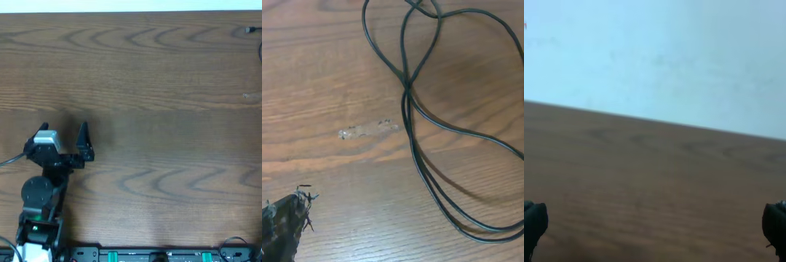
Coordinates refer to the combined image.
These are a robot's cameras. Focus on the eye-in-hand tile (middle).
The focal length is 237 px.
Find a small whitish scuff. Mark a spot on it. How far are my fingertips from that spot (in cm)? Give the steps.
Where the fingertips would meet: at (416, 216), depth ~ 9.5 cm
Small whitish scuff: at (368, 131), depth ~ 32.2 cm
Ahead = object depth - fingertip depth = 32.2 - 9.5 = 22.7 cm
Right of the fingertips ~ -6.6 cm
Down from the fingertips ~ -3.3 cm
Straight-line distance = sqrt(ahead**2 + right**2 + down**2) = sqrt(22.7**2 + (-6.6)**2 + (-3.3)**2) = 23.9 cm
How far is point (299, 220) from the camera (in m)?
0.093
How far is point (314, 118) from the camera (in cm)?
33.0
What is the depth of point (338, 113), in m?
0.330
